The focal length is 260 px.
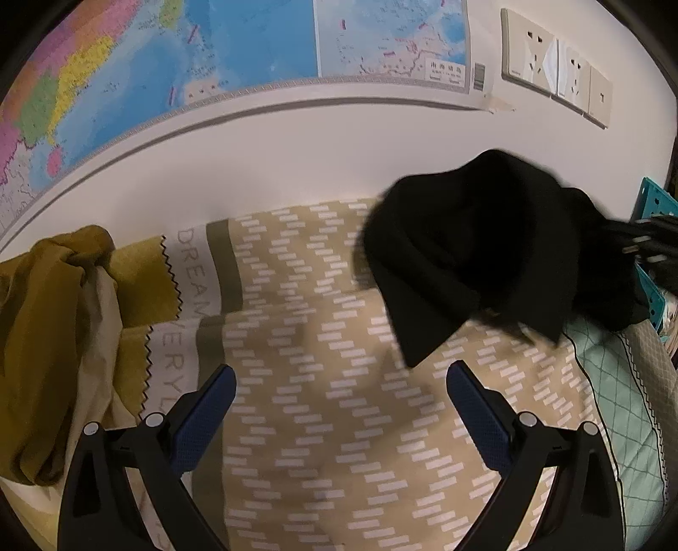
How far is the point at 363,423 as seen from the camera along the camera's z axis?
0.141 m

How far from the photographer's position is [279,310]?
190 millimetres

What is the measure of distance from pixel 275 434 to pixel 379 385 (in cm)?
7.2

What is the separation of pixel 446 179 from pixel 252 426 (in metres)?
0.256

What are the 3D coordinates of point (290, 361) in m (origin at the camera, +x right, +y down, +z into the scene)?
(-0.033, 0.047, 0.168)

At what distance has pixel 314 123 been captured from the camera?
0.202 metres

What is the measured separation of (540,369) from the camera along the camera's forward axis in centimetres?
14.4

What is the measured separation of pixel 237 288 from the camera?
237mm

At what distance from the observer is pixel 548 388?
13.4 centimetres

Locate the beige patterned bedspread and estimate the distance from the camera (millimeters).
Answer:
(318, 424), 141 millimeters

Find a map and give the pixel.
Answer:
(212,63)

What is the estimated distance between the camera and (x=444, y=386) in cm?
15.3

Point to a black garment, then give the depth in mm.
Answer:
(466,246), 200 mm

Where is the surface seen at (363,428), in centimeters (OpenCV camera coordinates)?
(1.4, 8.1, 14.0)

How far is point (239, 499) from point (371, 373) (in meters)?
0.117

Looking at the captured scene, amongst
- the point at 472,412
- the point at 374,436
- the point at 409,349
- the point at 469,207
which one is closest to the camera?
the point at 472,412

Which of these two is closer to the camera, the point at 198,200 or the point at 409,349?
the point at 409,349

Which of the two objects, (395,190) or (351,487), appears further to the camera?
(395,190)

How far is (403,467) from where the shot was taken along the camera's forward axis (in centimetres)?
12.2

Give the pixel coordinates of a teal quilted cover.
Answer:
(609,382)

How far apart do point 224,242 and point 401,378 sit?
20.1 cm
